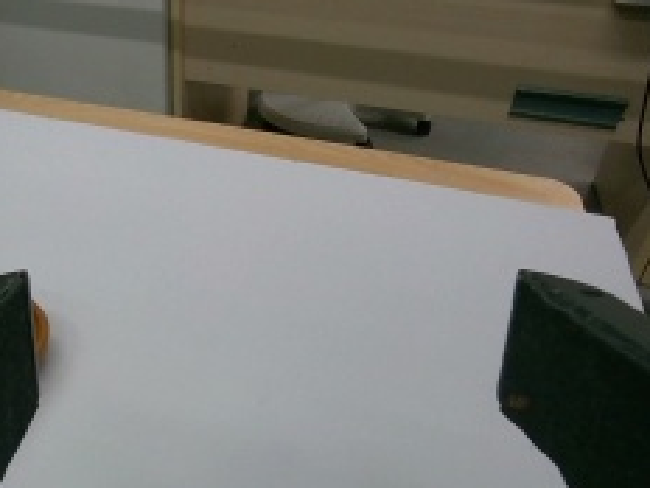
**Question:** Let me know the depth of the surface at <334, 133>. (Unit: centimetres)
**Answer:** 190.8

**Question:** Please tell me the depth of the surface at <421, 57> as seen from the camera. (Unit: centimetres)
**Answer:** 136.6

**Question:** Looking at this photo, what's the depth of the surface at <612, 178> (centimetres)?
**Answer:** 175.4

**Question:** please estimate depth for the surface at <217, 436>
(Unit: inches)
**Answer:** 8.4

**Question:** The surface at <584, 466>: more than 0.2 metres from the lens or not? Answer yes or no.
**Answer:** No.

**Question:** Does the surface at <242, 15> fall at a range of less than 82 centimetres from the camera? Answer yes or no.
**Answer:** No.

